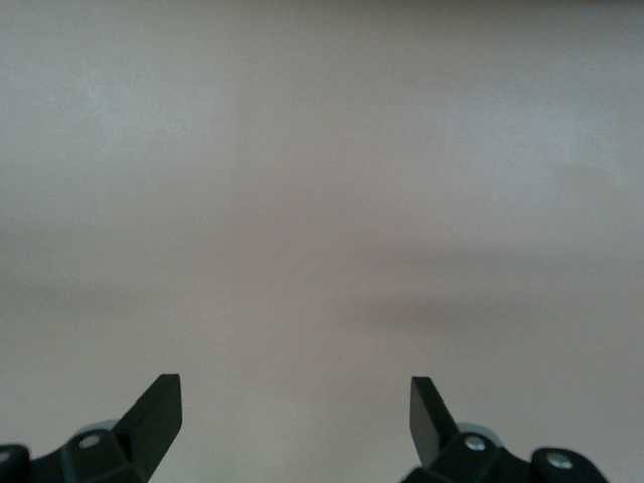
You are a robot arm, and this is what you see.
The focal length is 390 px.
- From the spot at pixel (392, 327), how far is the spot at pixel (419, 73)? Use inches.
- 14.6 inches
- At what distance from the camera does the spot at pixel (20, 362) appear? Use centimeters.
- 57.7 centimeters
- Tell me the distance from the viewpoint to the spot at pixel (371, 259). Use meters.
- 0.579 meters
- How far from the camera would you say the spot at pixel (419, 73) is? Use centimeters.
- 53.0 centimeters
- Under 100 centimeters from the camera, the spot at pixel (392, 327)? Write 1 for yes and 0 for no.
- 1
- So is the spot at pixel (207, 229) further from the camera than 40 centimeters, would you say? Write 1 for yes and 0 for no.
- 1
